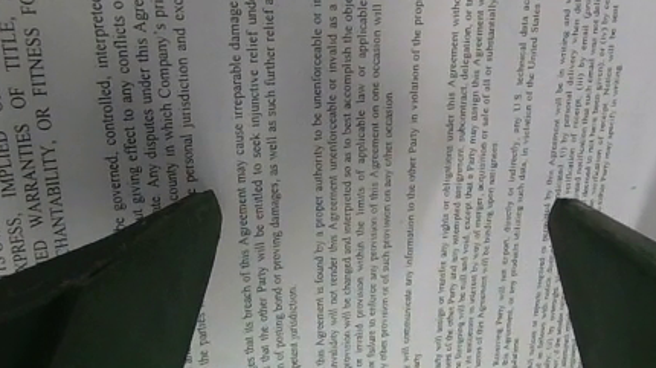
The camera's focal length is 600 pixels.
The approach-axis offset between the TCP and the sheet located at column 394, row 60 is 4 centimeters.
